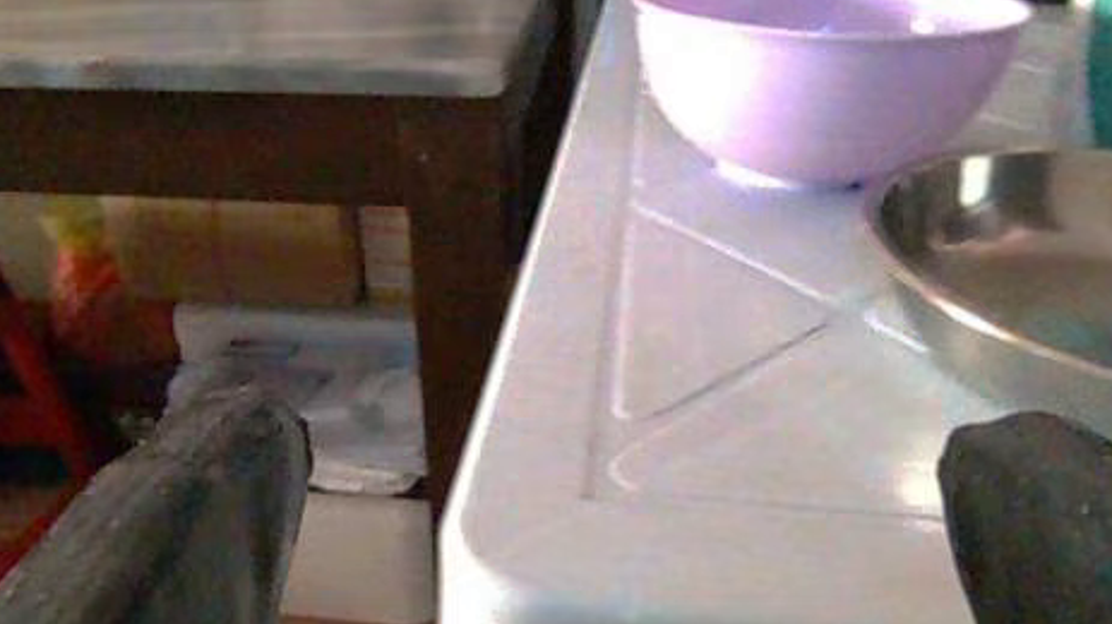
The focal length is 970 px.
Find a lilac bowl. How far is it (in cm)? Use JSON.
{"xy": [815, 80], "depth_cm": 31.1}
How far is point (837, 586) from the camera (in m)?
0.175
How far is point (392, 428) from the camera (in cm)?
100.4
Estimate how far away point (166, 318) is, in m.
1.230
